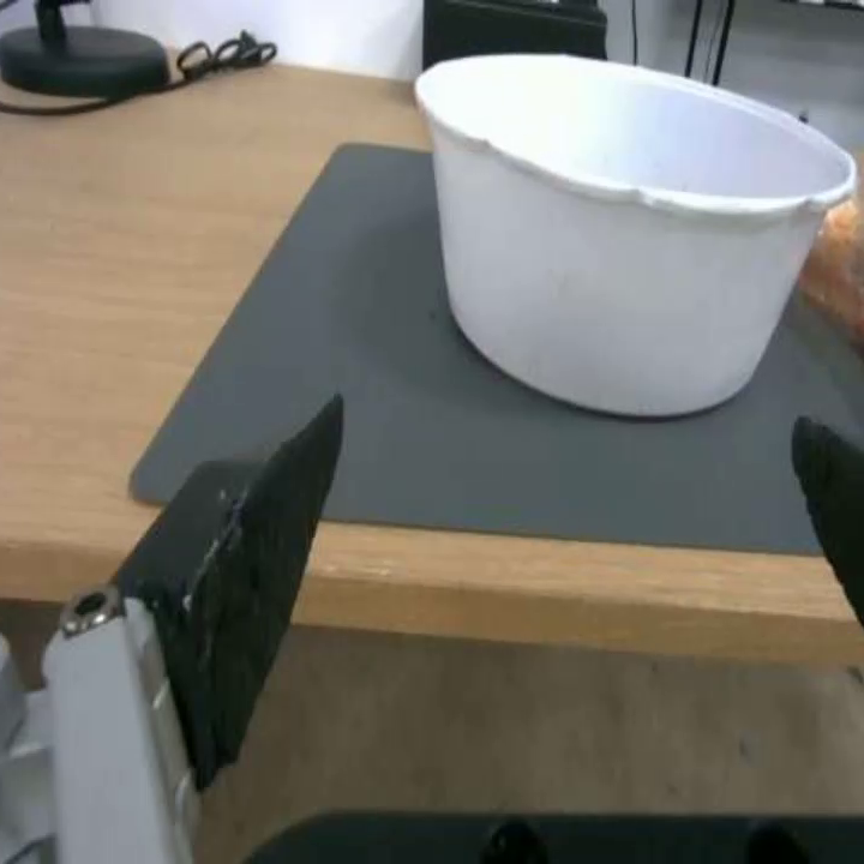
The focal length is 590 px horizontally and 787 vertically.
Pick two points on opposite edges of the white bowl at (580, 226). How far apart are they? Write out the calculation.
True size ~ 17.3 cm
Opposite edges: (437, 184), (789, 289)
Size in pixels = sqrt((789 - 437)**2 + (289 - 184)**2) = 367 px
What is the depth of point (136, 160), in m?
0.465
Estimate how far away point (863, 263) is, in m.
0.433
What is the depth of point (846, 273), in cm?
37.2
